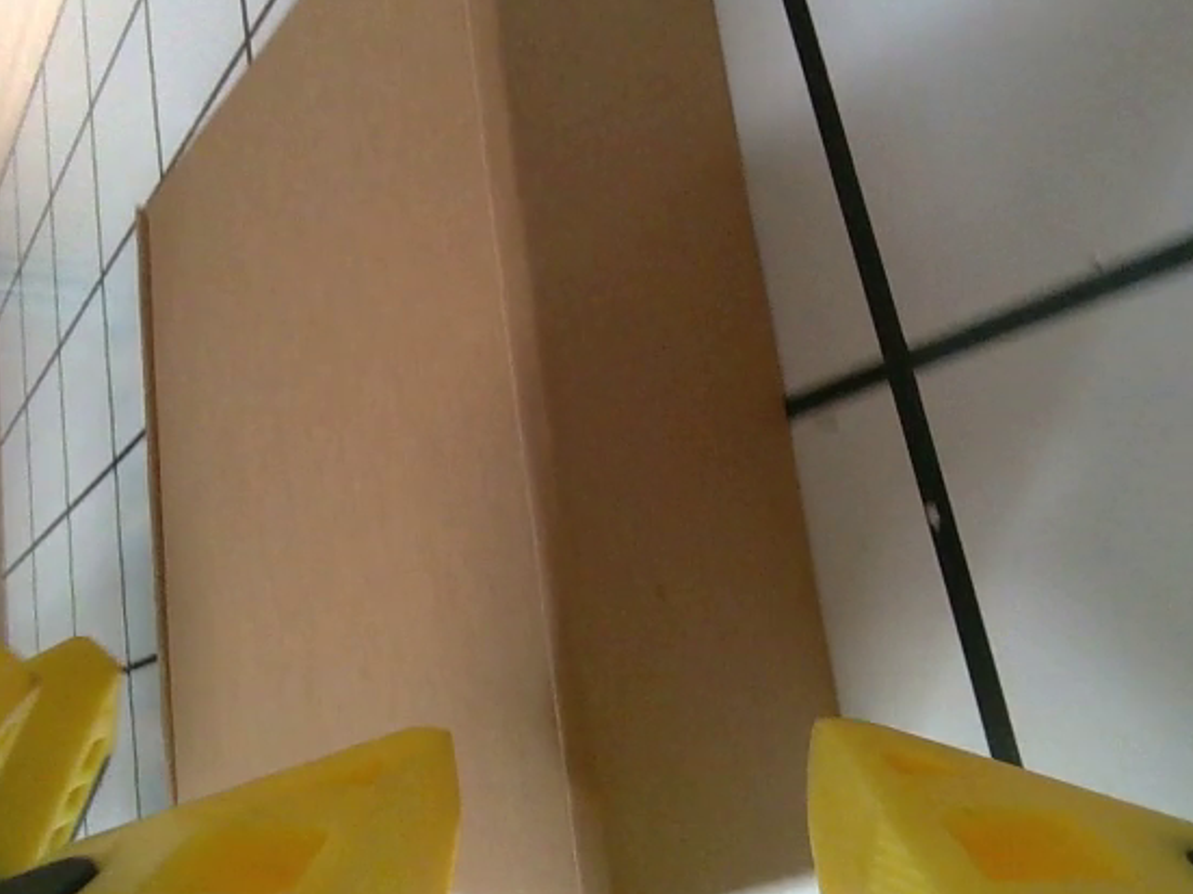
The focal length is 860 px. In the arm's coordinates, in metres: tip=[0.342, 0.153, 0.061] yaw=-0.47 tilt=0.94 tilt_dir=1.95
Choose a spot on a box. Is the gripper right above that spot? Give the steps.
Box: pixel (416, 403)
Going straight down, the gripper lands at: (868, 704)
Error right in the image ≈ -0.039 m
Error up in the image ≈ 0.045 m
Image right, in the arm's axes = (cos(yaw), sin(yaw)) = (cos(-0.47), sin(-0.47)) = (0.892, -0.453)
Image up, in the arm's axes = (-sin(yaw), cos(yaw)) = (0.453, 0.892)
Move = error right × image right + error up × image up = -0.039 × (0.892, -0.453) + 0.045 × (0.453, 0.892) = (-0.014, 0.058) m
New position = tip + move = (0.342, 0.153) + (-0.014, 0.058) = (0.328, 0.211) m
Length of the move = √((-0.014)² + 0.058²) = 0.060 m
Lined up (within 0.02 m)? 0.060 ≥ 0.02, so no
